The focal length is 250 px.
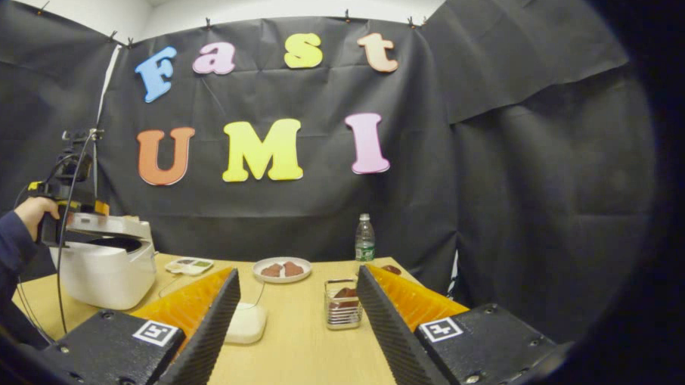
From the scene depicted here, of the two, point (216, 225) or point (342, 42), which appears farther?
point (342, 42)

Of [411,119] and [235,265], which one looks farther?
[411,119]

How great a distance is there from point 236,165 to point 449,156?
3.219 ft

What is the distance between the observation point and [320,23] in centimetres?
100.5

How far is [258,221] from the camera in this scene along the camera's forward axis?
0.960 metres

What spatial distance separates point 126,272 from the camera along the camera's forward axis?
1.095ft

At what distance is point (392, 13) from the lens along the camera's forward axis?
1085 mm

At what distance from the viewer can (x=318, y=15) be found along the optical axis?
1011 millimetres

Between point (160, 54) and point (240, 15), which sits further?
point (240, 15)

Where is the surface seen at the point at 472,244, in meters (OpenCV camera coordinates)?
(0.606, 0.272, 0.967)

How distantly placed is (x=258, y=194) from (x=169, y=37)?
3.810ft

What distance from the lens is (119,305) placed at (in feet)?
0.967

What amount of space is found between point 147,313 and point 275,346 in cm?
41.1

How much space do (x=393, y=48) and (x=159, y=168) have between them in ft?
4.502

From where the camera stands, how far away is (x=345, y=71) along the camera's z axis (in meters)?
1.029

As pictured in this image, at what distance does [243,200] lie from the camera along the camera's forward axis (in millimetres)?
958

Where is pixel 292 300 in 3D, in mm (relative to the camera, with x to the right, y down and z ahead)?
(-115, 327, 575)

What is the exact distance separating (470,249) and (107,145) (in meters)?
1.842

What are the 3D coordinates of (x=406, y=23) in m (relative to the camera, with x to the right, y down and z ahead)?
(0.462, -1.112, 1.086)

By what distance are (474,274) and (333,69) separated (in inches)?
49.93

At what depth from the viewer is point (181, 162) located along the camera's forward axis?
2.944 ft
